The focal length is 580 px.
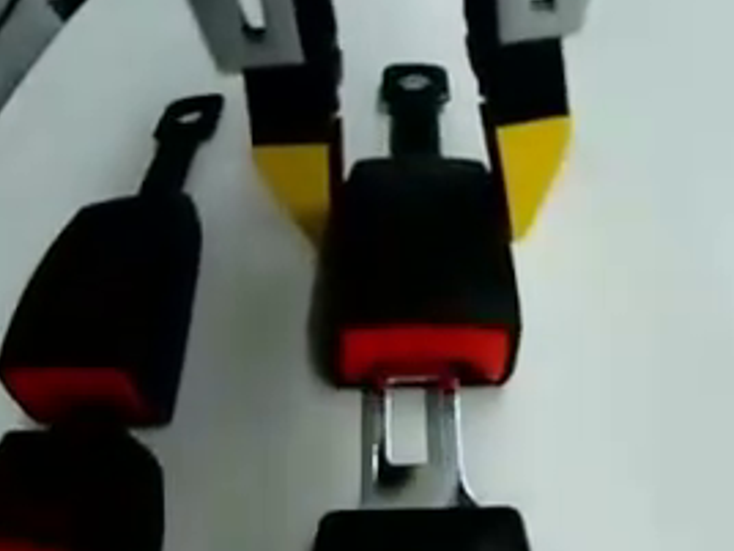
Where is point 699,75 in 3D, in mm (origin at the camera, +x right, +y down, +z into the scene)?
(173, -114, 261)

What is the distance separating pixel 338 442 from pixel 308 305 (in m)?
0.046

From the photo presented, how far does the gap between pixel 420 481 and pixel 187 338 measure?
0.270ft

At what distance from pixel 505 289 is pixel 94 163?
188mm

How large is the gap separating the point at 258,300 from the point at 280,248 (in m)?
0.022

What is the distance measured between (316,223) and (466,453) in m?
0.079

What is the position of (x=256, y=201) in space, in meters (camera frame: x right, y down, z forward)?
(-0.040, -0.028, 0.209)

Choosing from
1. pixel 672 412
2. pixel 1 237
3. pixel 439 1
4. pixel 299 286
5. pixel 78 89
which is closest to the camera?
pixel 672 412

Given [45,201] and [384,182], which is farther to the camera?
[45,201]

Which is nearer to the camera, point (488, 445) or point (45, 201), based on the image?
point (488, 445)

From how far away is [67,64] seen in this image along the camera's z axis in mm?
301

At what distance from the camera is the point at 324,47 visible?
0.140 m

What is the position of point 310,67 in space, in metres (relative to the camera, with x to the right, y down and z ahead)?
(-0.014, -0.053, 0.140)

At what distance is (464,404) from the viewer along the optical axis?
155 mm

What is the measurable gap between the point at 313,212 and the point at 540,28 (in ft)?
0.264

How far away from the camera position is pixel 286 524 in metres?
0.137

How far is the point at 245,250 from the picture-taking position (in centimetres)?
19.4

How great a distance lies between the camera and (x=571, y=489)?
13.8 cm

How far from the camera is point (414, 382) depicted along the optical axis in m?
0.152

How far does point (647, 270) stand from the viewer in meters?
0.181

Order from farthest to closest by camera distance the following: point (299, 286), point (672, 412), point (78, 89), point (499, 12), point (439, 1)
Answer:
point (439, 1) > point (78, 89) > point (299, 286) > point (672, 412) > point (499, 12)

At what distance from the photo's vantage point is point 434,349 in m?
0.143

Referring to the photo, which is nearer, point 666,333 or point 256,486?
point 256,486
